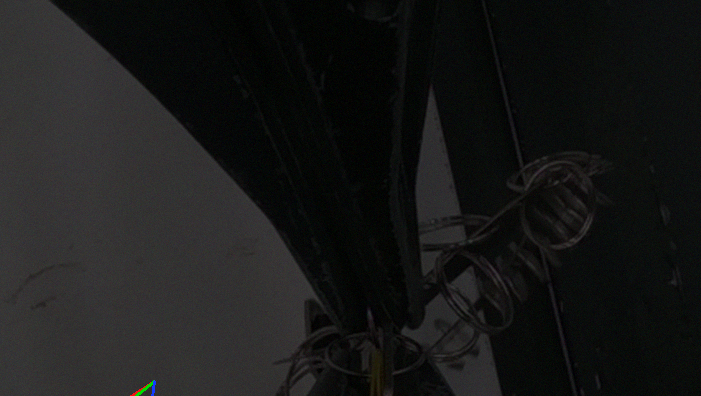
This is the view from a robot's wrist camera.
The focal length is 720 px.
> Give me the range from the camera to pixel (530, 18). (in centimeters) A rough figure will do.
38
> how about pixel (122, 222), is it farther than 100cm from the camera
Nope.
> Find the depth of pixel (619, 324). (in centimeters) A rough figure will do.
35
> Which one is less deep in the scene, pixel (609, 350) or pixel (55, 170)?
pixel (609, 350)
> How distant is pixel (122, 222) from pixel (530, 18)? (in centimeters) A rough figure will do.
24
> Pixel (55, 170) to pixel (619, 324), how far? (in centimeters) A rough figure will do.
31
